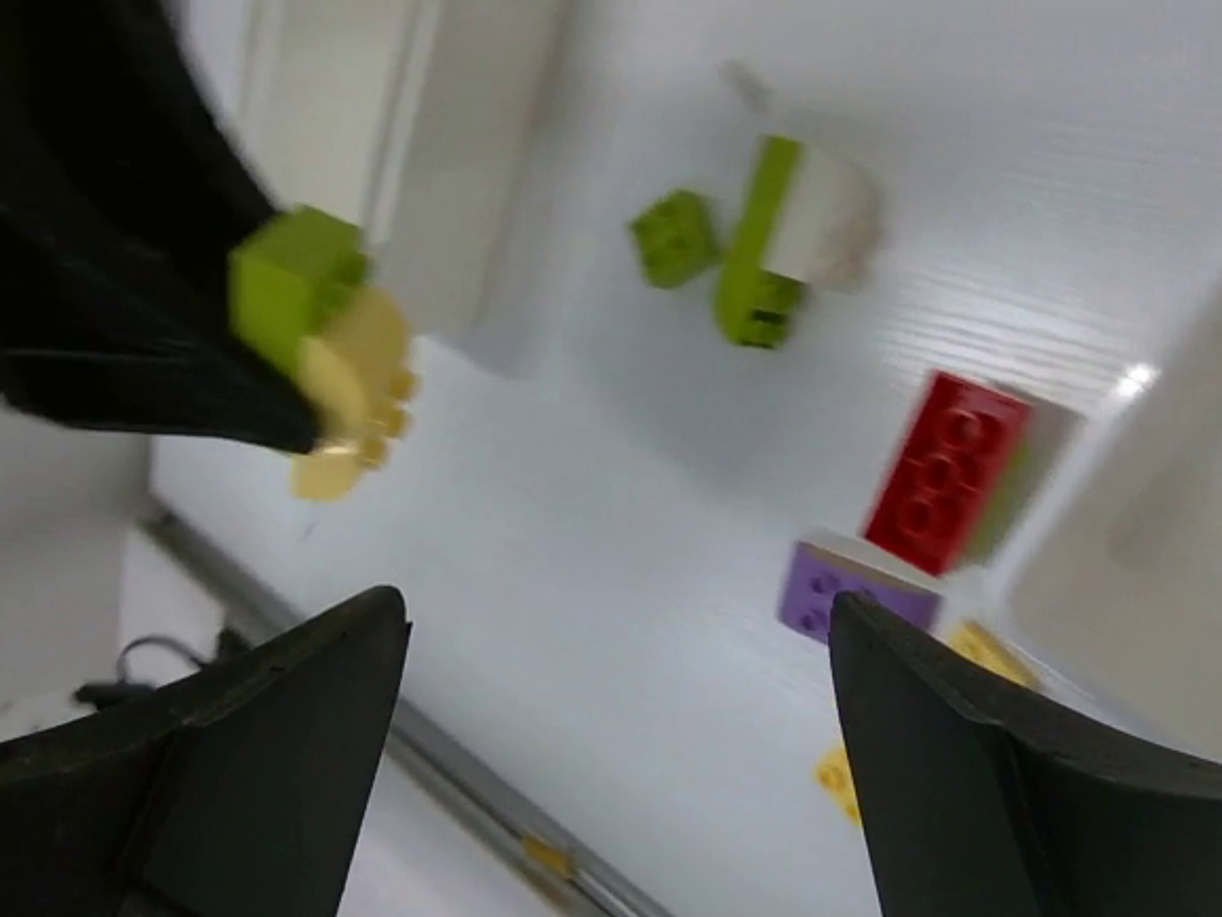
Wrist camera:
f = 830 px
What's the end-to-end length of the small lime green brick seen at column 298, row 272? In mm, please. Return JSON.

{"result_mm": 41}

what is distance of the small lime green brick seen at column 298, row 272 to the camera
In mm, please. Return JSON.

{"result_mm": 203}

